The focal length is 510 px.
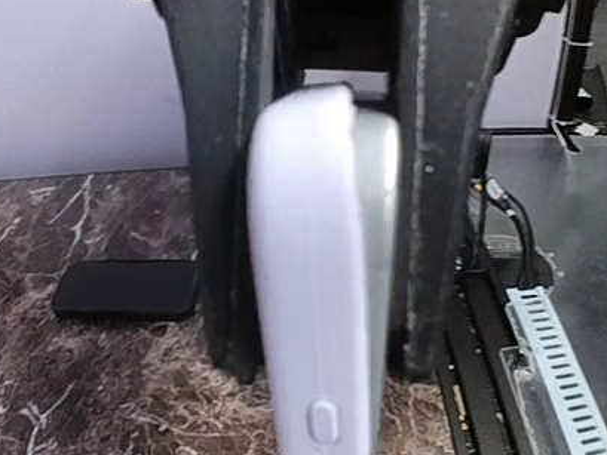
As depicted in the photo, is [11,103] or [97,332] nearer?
[97,332]

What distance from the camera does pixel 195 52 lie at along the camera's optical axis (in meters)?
0.064

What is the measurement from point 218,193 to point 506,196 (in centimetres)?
54.7

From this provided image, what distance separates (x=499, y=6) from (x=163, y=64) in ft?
2.189

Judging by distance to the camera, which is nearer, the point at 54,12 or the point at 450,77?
the point at 450,77

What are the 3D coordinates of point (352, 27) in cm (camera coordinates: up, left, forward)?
(4.7, -1.1, 11.3)

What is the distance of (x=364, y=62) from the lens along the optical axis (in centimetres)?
12.2

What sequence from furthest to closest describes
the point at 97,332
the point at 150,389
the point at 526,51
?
the point at 526,51, the point at 97,332, the point at 150,389

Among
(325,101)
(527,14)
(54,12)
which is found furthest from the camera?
(54,12)

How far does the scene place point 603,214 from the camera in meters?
0.552

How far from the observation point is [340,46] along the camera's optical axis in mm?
118

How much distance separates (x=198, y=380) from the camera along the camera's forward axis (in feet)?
1.331

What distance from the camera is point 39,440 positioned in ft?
1.159

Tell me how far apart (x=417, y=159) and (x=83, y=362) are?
17.24 inches

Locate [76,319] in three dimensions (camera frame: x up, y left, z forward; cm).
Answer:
(-9.1, 22.3, 46.2)

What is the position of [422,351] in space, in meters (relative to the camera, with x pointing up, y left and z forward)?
(-0.016, -0.015, 0.062)

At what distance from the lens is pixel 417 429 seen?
358mm

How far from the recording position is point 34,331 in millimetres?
449

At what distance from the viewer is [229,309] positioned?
0.232 ft

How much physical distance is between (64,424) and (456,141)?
0.413m

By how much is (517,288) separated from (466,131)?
45.4 cm

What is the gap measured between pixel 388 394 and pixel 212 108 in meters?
0.362

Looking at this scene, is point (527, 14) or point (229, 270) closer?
point (229, 270)
